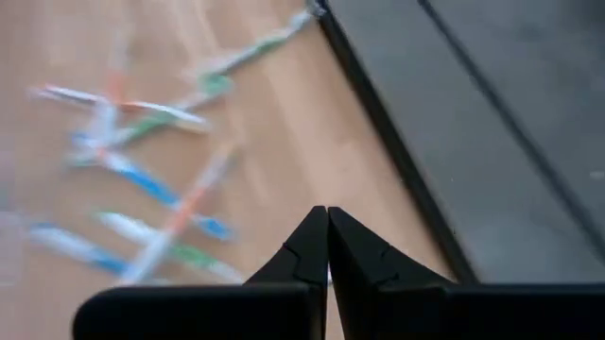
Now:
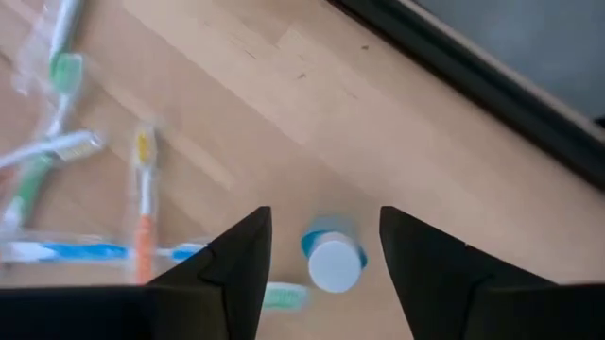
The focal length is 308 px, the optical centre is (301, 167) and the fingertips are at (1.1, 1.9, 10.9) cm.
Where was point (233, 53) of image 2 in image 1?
[314, 135]
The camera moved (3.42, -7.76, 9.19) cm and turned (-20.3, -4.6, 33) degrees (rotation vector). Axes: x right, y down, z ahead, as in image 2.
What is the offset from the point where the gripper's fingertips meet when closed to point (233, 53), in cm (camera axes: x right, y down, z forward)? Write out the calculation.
In image 1: (314, 135)
Lens distortion: small
Without the rotation = (314, 135) rotated by (20.3, 4.6, -33) degrees = (285, 12)
Shift in x = 285 - 233 = 52 px
Pixels from centre = 285 - 301 = -16 px
Depth = (focal length · move right - pixels from centre · move ahead) / shift = (308 · 3.42 - (-16) · 9.19) / 52 = (1053.36 - (-147.04)) / 52 = 1200.4 / 52 = 23.1 cm
Right of the camera = (x - centre x) · depth / focal length = (233 - 301) · 23.1 / 308 = -5.1 cm
Down from the camera = (y - centre y) · depth / focal length = (53 - 167) · 23.1 / 308 = -8.6 cm
From the fingertips = (right, down, depth) - fingertips = (-5.1, -8.6, 23.1) - (1.1, 1.9, 10.9) = (-6.2, -10.5, 12.2) cm
Between the fingers? no
